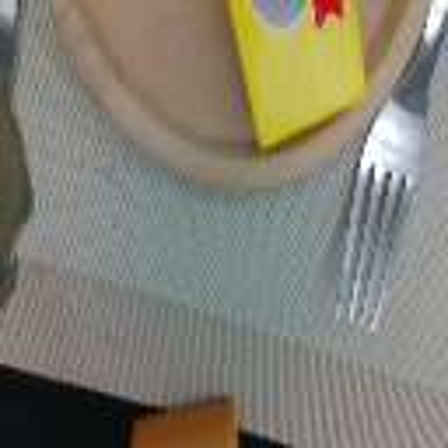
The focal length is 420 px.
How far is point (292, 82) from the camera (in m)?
0.13
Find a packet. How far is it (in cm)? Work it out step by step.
Position in the image: (302, 68)
Endpoints: (246, 75), (359, 52)
Span in pixels = √((359 − 246)² + (75 − 52)²) = 115 px
True span ≈ 3.3 cm
Depth = focal length × true span / span in pixels = 420 × 3.3 / 115 = 12.1 cm
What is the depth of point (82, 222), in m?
0.18
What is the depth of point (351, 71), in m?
0.13
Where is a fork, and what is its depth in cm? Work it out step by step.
Position in the image: (376, 218)
Endpoints: (361, 151), (419, 167)
Span in pixels = √((419 − 361)² + (167 − 151)²) = 60 px
True span ≈ 2.2 cm
Depth = focal length × true span / span in pixels = 420 × 2.2 / 60 = 15.4 cm
